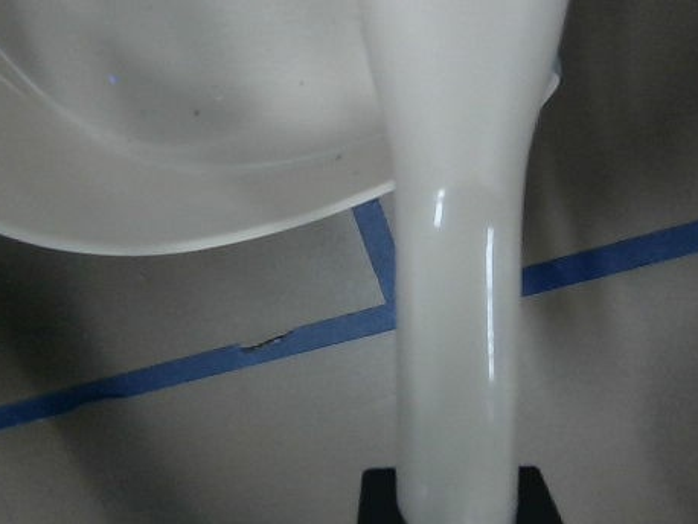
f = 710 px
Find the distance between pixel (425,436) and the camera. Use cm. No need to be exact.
The depth is 13 centimetres.
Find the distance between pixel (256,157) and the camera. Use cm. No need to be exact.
The depth is 23 centimetres.
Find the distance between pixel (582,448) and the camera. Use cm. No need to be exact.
The depth is 24 centimetres.
